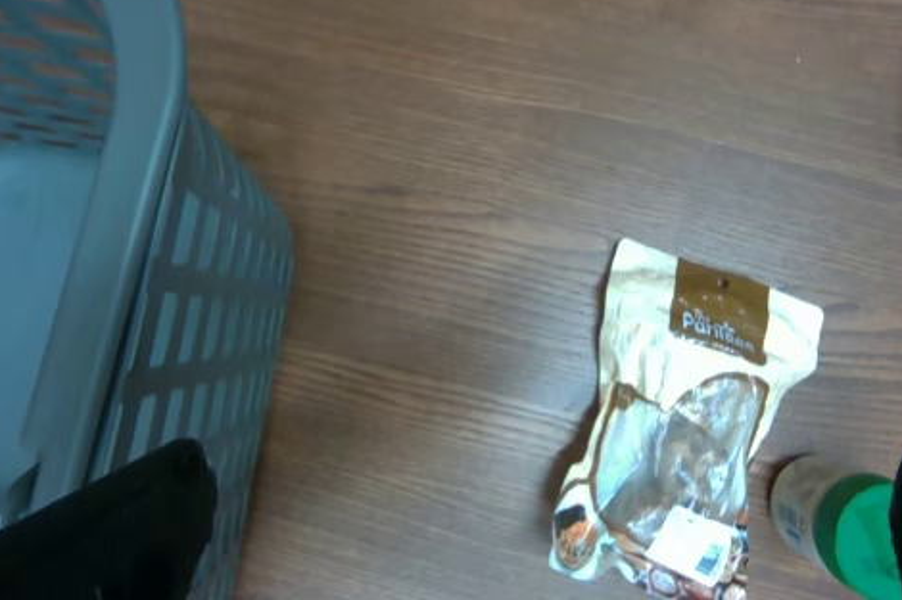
In the wrist cam view, is the green-lidded jar up or down from where the gripper points, and by how much?
down: 212mm

What distance is the grey slatted basket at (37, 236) from the robot's fingertips?
approximately 448mm

In this image, how far are the gripper's fingertips from the brown pouch?
approximately 343mm

How far must the jaws travel forward to reach the level of the green-lidded jar?
approximately 171mm

Need to know: does aligning with the green-lidded jar require a leftward move of the jaws?
no

